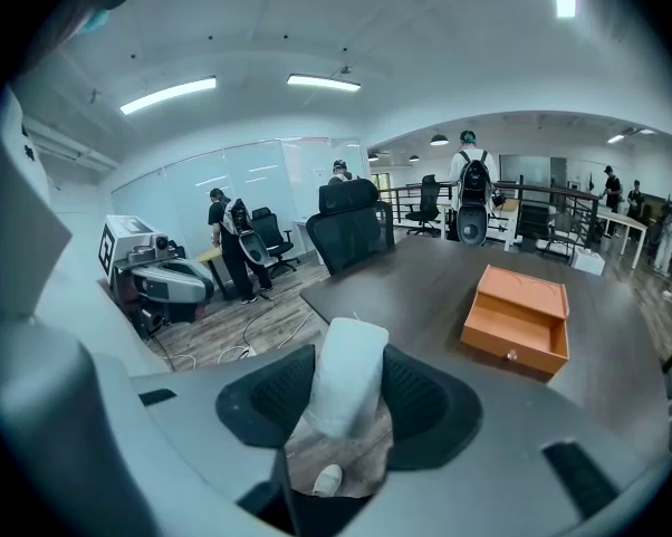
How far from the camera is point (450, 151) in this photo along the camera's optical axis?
11.803 feet

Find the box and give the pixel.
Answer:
[518,319]

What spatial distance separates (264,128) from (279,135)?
1.080 ft

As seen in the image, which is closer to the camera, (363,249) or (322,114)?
(363,249)

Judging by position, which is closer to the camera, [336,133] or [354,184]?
[354,184]

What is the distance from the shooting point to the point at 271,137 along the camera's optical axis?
2.652 m

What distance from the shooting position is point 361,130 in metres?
3.486

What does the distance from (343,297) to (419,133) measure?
4.017 meters

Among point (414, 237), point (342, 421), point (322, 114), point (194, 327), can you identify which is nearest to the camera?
point (342, 421)

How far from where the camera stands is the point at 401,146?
4036mm

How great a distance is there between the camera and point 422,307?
17.65 inches

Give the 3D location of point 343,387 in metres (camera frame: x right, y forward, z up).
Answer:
(0.004, 0.093, -0.075)

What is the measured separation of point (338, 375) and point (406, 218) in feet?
11.481

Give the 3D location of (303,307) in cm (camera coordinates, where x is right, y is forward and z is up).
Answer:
(-37.7, 188.0, -44.5)

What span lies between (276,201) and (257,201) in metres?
0.364

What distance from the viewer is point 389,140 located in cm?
317.8

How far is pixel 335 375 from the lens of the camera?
9.5 centimetres

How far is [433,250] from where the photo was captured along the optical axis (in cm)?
75.2
